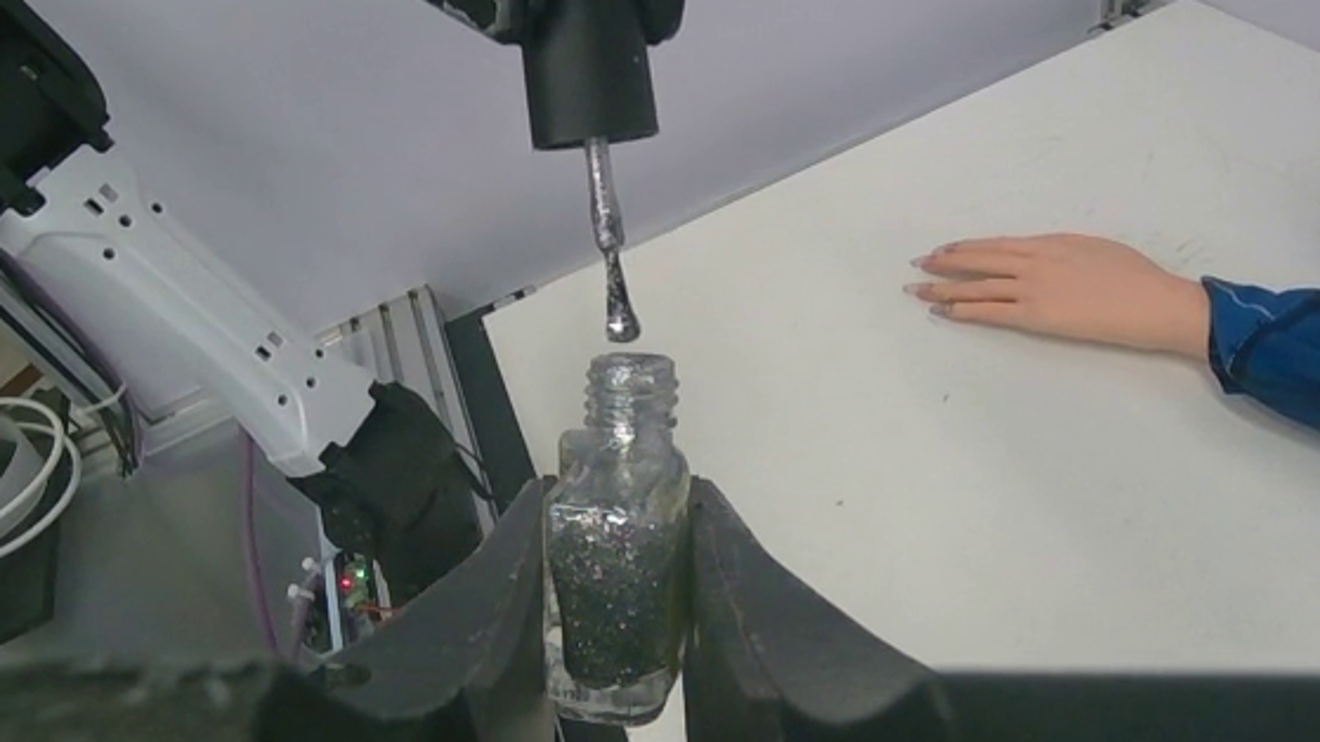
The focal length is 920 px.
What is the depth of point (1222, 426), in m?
0.53
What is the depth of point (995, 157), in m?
0.75
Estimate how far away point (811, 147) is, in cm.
89.7
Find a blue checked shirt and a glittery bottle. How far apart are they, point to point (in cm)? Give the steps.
Blue checked shirt: pixel (1302, 350), depth ≈ 49.4 cm
Glittery bottle: pixel (615, 509), depth ≈ 10.9 cm
Offset in the image plane ≈ 36.7 cm
Depth offset = 49.4 − 10.9 = 38.5 cm
Total distance = √(offset in the image plane² + depth offset²) = √(36.7² + 38.5²) = 53.2 cm
